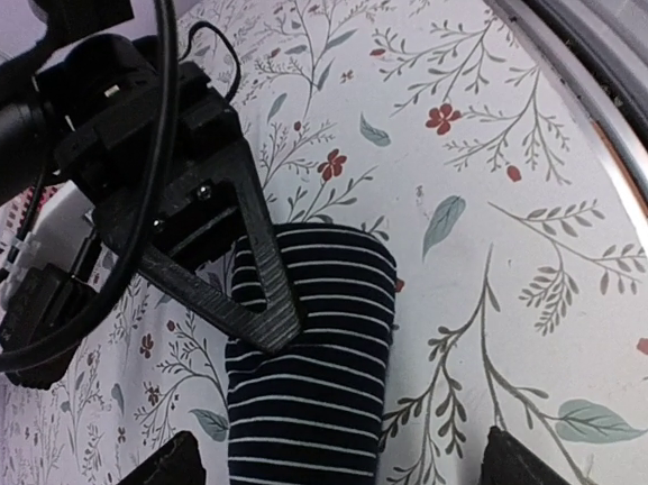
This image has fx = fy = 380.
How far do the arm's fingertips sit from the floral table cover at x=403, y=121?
0.158 metres
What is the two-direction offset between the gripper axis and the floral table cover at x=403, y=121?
Right by 0.031 metres and up by 0.072 metres
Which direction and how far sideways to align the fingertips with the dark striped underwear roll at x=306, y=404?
Left by 0.012 metres
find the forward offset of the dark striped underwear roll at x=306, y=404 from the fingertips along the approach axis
0.021 metres
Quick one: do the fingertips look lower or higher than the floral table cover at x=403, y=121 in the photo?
Lower
